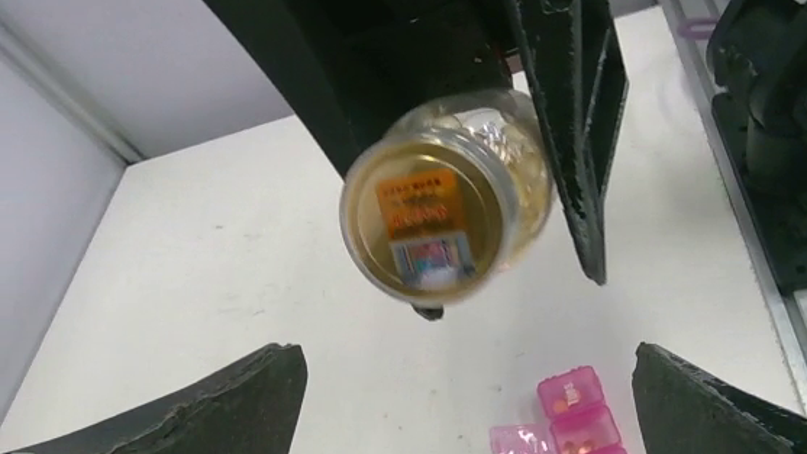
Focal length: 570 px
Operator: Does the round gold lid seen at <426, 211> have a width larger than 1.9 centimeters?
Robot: yep
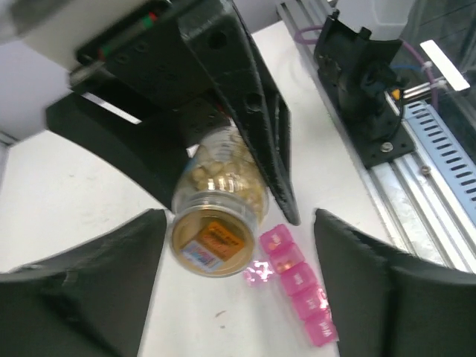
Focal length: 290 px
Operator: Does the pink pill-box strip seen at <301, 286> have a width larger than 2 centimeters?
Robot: yep
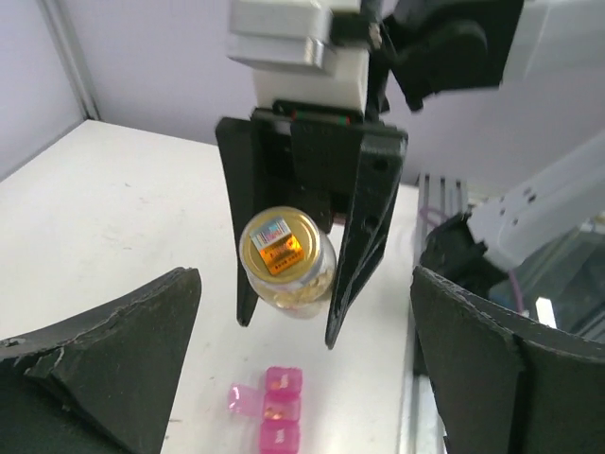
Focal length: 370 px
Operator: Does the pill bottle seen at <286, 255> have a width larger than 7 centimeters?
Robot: nope
